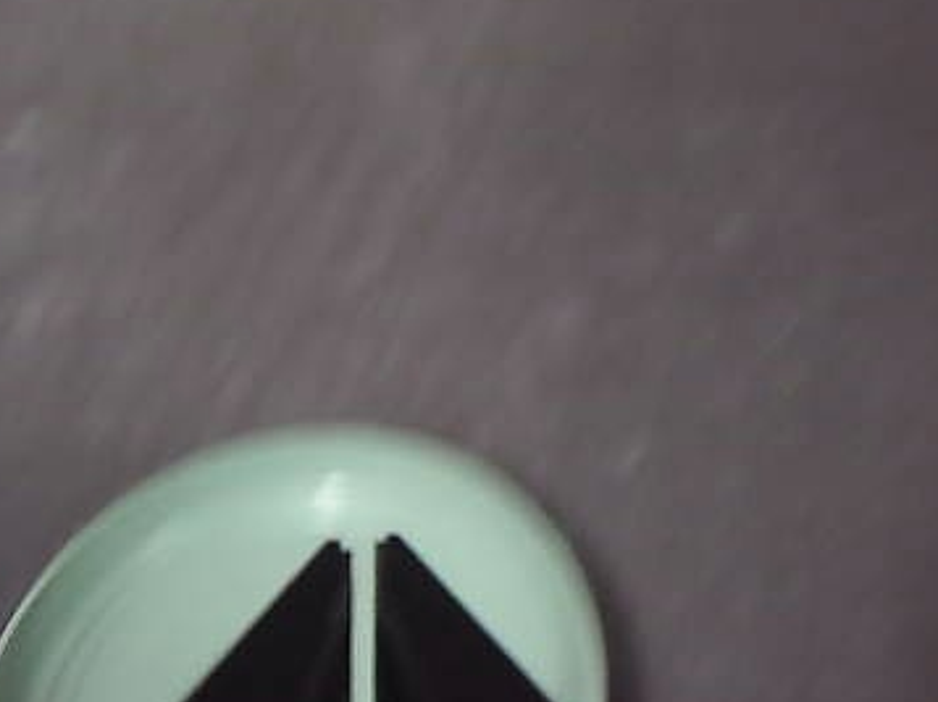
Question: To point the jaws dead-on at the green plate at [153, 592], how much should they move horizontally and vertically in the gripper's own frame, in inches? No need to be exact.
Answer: It's 3 in left and 7 in down in the gripper's frame.

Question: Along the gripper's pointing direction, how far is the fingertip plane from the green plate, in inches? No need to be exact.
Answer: Close to 10 in.

